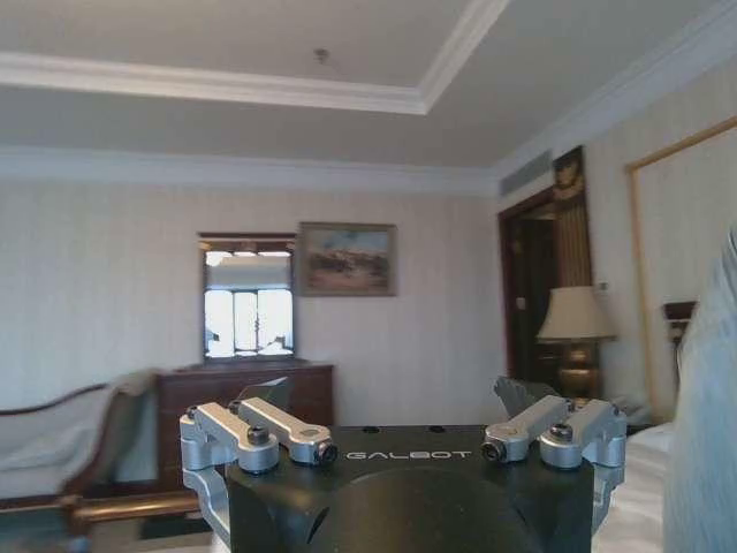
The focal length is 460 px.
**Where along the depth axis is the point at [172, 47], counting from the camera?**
I'd say 2.36 m.

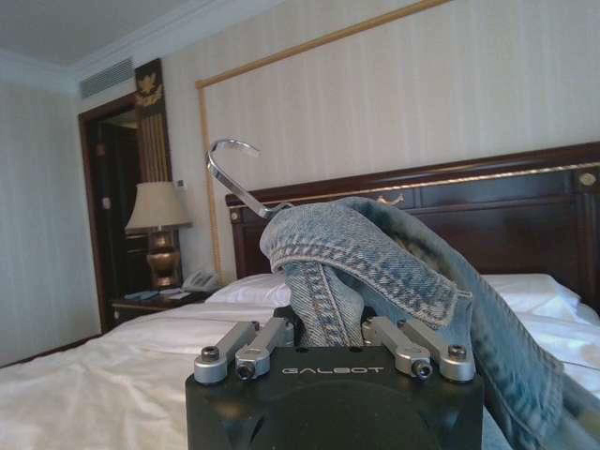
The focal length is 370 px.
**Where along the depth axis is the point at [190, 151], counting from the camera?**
I'd say 2.64 m.

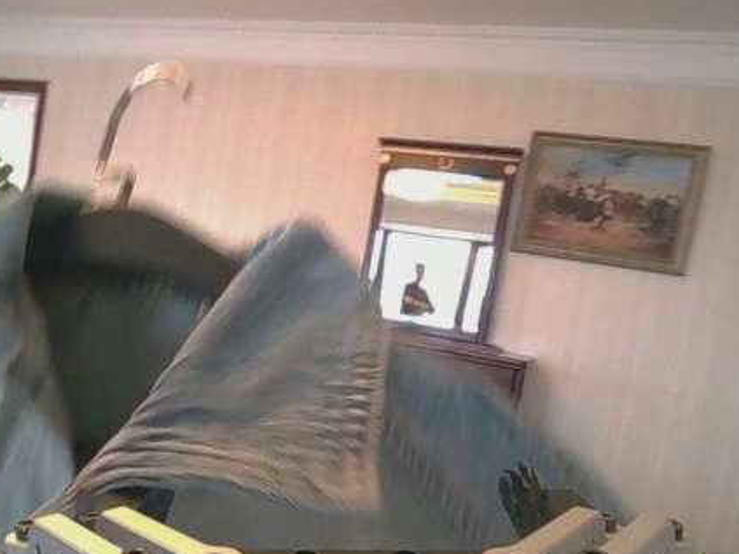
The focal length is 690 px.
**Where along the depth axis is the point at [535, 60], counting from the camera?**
I'd say 3.64 m.

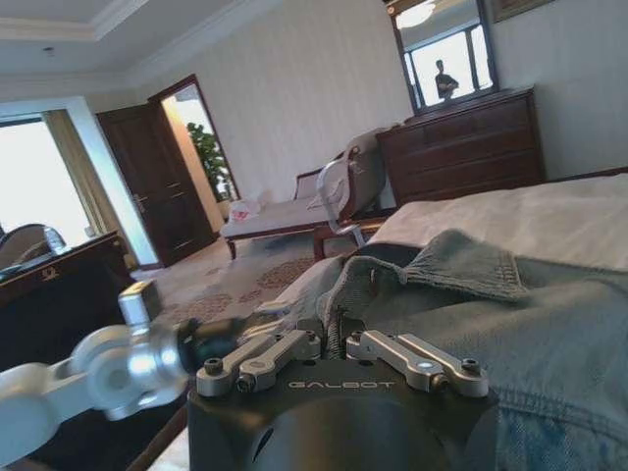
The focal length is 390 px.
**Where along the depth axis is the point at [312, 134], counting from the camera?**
I'd say 4.06 m.

